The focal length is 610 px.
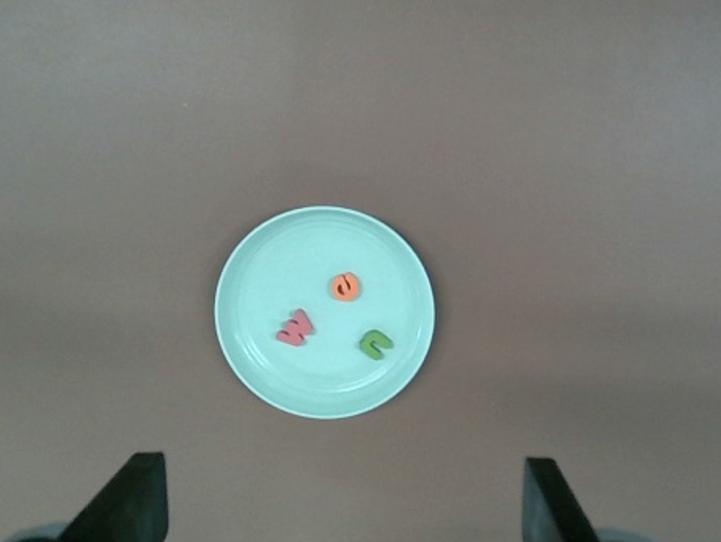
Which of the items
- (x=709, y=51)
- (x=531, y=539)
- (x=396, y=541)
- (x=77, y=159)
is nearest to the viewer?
(x=531, y=539)

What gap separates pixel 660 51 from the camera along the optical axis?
0.507m

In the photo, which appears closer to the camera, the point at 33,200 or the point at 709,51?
the point at 709,51

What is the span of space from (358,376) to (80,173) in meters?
0.317

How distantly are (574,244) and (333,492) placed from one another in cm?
33.6

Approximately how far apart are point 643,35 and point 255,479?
551 mm

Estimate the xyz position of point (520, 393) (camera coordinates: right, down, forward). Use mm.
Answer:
(153, 117, 578)

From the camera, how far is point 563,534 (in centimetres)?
11.4

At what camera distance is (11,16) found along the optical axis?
53.8cm

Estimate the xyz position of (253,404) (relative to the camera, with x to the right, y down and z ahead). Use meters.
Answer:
(-0.103, 0.129, 0.600)

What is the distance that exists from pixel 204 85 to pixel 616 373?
463 mm

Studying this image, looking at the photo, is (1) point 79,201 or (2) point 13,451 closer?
(1) point 79,201

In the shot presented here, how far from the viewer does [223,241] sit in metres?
0.568

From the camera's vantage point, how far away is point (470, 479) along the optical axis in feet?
1.967

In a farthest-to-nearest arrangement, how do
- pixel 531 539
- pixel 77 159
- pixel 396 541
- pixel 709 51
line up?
pixel 396 541 > pixel 77 159 > pixel 709 51 > pixel 531 539

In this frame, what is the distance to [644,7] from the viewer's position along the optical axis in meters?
0.501

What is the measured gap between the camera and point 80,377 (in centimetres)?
60.6

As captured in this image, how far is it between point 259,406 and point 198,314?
0.349 feet

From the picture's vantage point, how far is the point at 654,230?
53.8cm

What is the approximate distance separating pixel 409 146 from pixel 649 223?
230 millimetres

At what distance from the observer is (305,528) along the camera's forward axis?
2.045 ft

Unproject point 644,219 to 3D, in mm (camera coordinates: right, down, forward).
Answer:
(258, -47, 537)

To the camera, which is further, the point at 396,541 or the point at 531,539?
the point at 396,541
